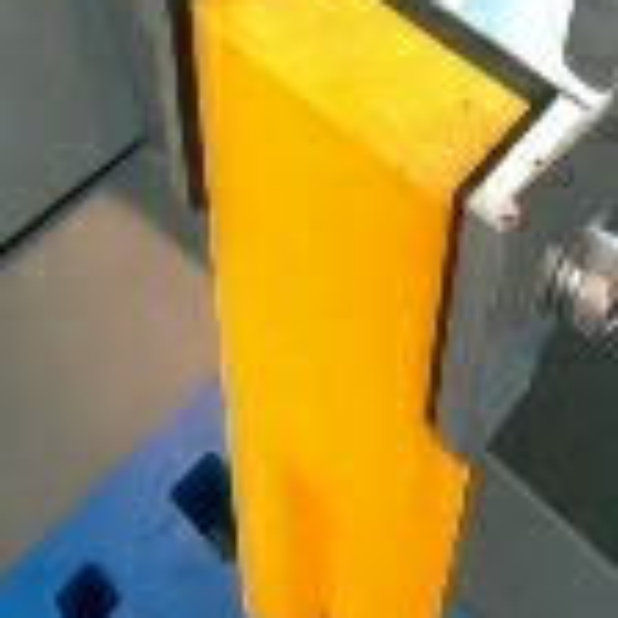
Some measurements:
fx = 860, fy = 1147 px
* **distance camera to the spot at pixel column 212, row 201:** 15.2 cm
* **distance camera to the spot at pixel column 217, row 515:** 44.1 cm
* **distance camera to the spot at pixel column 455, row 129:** 11.8 cm
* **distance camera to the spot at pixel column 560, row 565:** 43.7 cm
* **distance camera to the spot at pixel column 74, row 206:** 56.9 cm
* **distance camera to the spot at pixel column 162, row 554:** 37.7 cm
